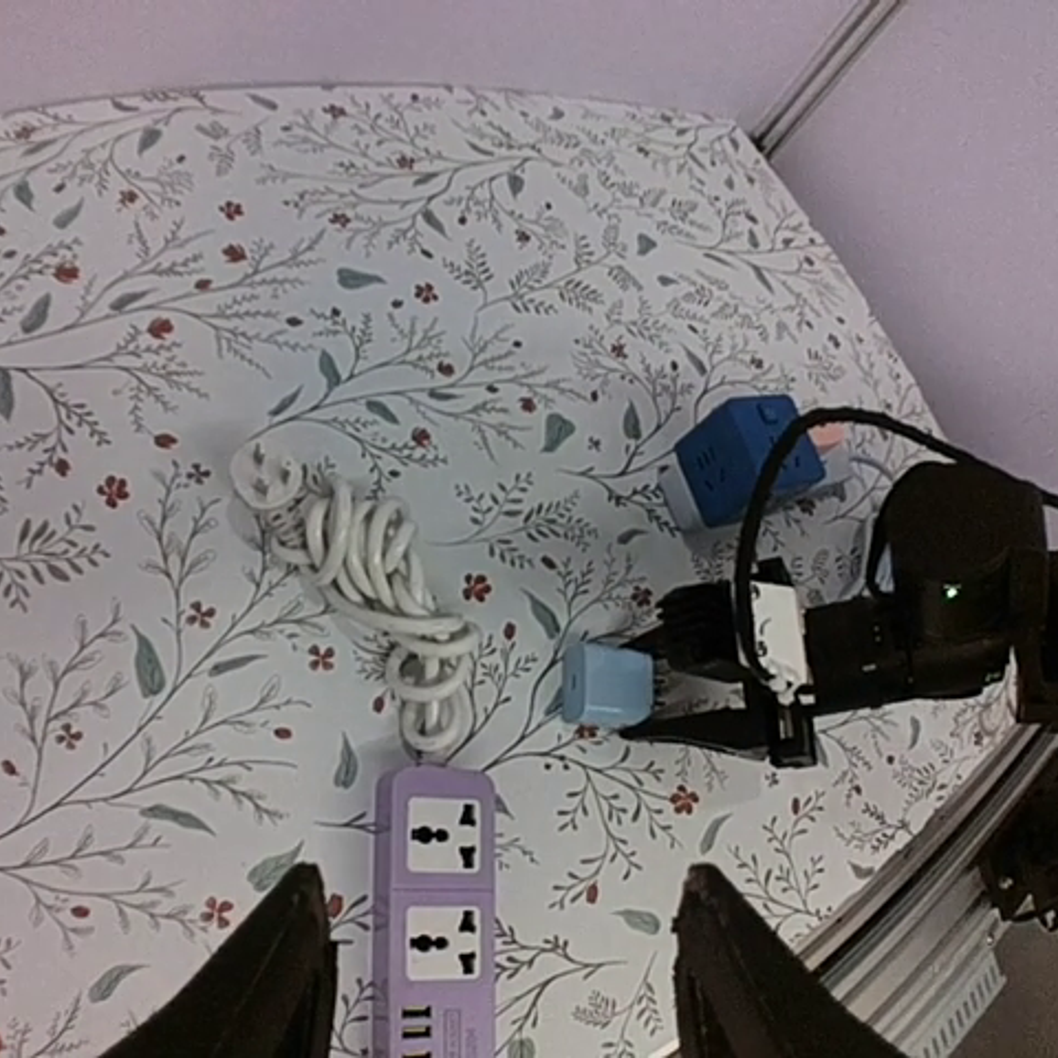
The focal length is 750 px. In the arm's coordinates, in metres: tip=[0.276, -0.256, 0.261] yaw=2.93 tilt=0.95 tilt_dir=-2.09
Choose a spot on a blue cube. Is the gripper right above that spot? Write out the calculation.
Blue cube: pixel (609, 684)
Going straight down, the gripper lands at: (282, 866)
Error right in the image ≈ 0.156 m
Error up in the image ≈ 0.097 m
Image right, in the arm's axes = (cos(yaw), sin(yaw)) = (cos(2.93), sin(2.93)) = (-0.978, 0.210)
Image up, in the arm's axes = (-sin(yaw), cos(yaw)) = (-0.210, -0.978)
Move = error right · image right + error up · image up = 0.156 · (-0.978, 0.210) + 0.097 · (-0.210, -0.978) = (-0.173, -0.062) m
New position = tip + move = (0.276, -0.256) + (-0.173, -0.062) = (0.103, -0.318) m
Distance to move = √((-0.173)² + (-0.062)²) = 0.184 m
Lined up (within 0.02 m)? 0.184 ≥ 0.02, so no
